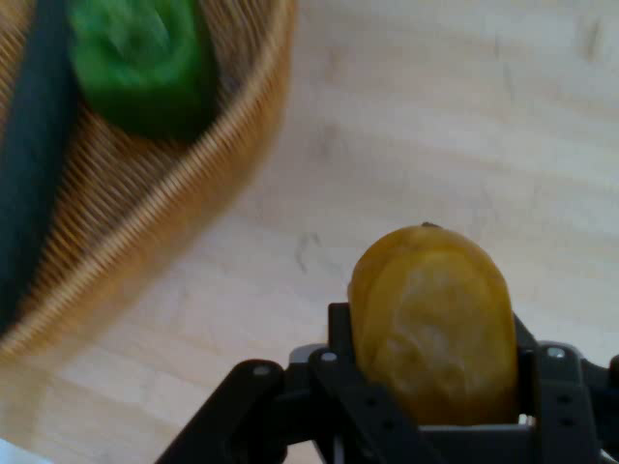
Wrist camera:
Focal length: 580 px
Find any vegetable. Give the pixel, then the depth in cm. column 434, row 324, 13.9 cm
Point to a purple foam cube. no purple foam cube visible
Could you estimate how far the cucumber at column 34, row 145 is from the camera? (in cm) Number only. 30.9
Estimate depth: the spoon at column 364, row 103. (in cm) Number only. not found
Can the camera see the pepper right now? yes
